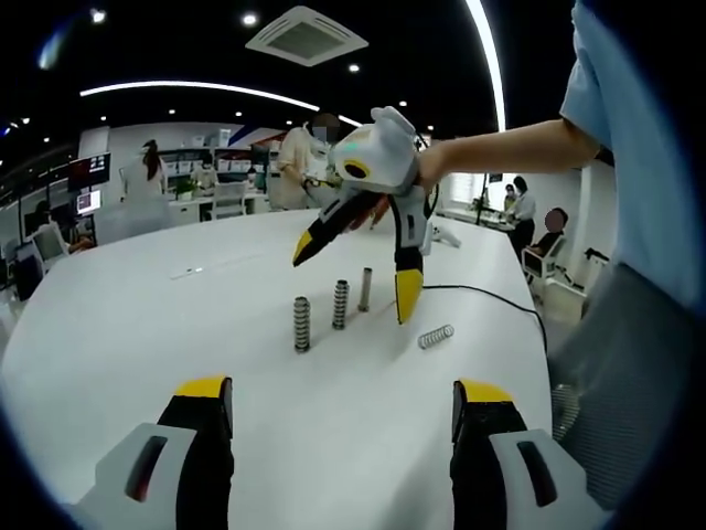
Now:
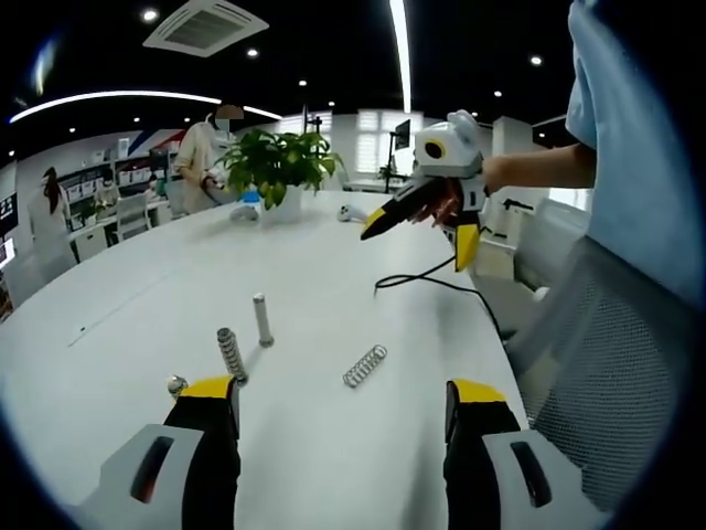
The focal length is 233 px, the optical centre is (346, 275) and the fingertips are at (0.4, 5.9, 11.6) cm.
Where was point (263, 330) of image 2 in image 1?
[363, 297]
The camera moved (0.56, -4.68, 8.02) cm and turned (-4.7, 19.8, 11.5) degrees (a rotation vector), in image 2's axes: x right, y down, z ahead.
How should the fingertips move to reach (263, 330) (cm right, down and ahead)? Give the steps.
Same point in image 1: (363, 297)
Lens distortion: too large to triangulate
Depth by eye ≈ 22.0 cm
Right of the camera ≈ -8.4 cm
Down from the camera ≈ 5.6 cm
Offset = (right, down, depth) − fingertips = (-8.4, 5.6, 22.0) − (0.4, 5.9, 11.6) = (-8.8, -0.3, 10.4) cm
Is that point where the fingertips would close? no
